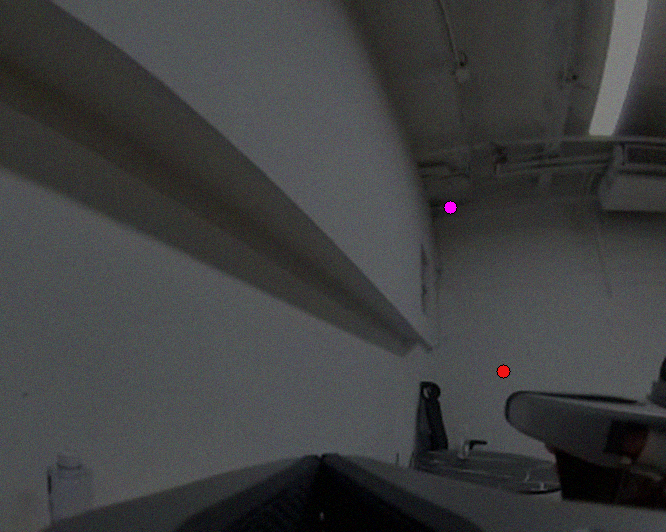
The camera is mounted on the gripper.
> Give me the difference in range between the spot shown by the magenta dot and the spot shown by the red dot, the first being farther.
Measured from the camera, the spot shown by the magenta dot sits behind the spot shown by the red dot by 2.9 ft.
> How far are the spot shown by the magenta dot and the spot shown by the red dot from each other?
Taking depth into account, the spot shown by the magenta dot and the spot shown by the red dot are 6.2 ft apart.
